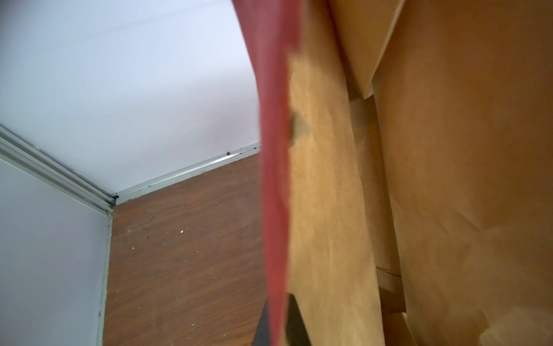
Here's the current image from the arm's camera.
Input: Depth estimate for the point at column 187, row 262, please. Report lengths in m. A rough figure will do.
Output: About 0.41 metres.
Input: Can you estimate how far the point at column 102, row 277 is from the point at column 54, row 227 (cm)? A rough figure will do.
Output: About 13 centimetres.
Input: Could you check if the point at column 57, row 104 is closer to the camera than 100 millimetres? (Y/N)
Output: N.
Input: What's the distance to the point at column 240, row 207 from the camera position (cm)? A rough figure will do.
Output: About 46 centimetres.
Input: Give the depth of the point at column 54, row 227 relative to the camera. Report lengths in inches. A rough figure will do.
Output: About 14 inches.
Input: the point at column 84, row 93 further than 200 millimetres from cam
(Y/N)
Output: Y.
